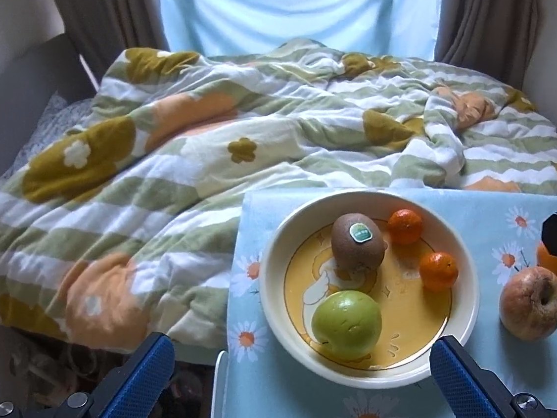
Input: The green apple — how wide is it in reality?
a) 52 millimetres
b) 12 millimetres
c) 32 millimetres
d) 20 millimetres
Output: a) 52 millimetres
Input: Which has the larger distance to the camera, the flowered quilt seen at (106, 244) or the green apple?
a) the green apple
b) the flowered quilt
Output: b) the flowered quilt
